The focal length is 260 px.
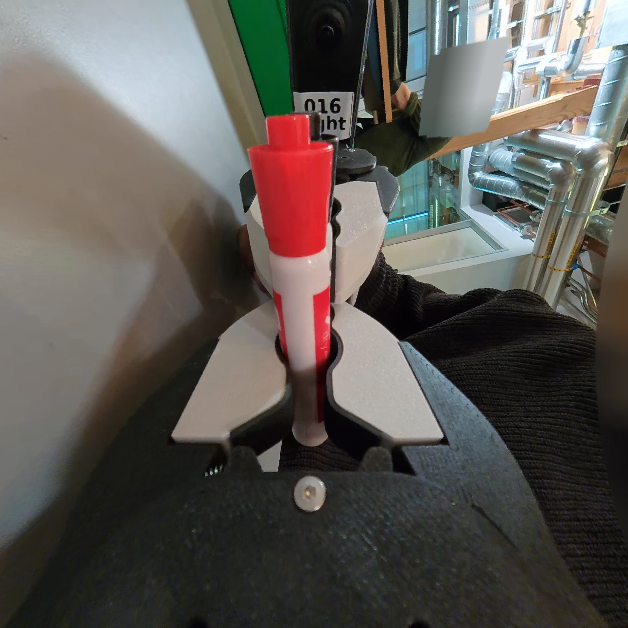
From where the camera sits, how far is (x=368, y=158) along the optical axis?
0.570 ft

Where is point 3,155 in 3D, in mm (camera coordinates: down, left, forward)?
(-42, 82, 69)

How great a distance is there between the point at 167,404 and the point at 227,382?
0.016 meters

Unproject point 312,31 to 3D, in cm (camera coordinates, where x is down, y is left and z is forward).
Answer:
(-15.2, 0.1, 14.2)

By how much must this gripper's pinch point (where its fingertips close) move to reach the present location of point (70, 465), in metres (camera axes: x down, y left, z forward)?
(0.050, 0.065, -0.073)

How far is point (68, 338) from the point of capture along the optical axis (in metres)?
0.077

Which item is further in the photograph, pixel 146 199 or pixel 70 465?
pixel 146 199

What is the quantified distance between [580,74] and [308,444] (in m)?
3.516

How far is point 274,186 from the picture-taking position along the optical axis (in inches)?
2.12

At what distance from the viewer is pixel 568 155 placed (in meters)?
2.042

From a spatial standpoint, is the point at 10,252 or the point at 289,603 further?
the point at 10,252

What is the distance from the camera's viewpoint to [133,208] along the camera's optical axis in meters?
0.108

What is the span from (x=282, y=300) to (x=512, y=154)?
12.614 feet

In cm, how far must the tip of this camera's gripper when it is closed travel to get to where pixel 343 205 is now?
5.0

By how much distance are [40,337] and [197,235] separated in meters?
0.093

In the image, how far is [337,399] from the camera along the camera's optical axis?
0.073 meters

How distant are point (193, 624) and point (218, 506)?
0.014 meters

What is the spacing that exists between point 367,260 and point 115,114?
119 mm

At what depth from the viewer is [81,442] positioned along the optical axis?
2.95 inches

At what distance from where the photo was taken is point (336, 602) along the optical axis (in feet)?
0.125

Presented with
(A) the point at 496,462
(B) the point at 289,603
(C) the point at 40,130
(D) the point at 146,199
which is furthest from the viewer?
(D) the point at 146,199

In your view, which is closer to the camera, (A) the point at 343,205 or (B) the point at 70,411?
(B) the point at 70,411

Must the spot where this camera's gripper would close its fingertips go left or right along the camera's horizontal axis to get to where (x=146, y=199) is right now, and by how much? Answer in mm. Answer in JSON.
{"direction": "left", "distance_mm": 72}

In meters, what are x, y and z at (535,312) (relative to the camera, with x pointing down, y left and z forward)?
(-0.002, -0.263, 0.312)

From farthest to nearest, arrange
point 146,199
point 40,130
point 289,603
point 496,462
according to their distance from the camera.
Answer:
point 146,199
point 40,130
point 496,462
point 289,603

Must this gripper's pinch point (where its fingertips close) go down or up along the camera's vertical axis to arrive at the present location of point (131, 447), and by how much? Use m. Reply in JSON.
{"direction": "down", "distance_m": 0.040}

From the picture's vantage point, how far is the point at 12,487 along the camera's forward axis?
0.060 metres
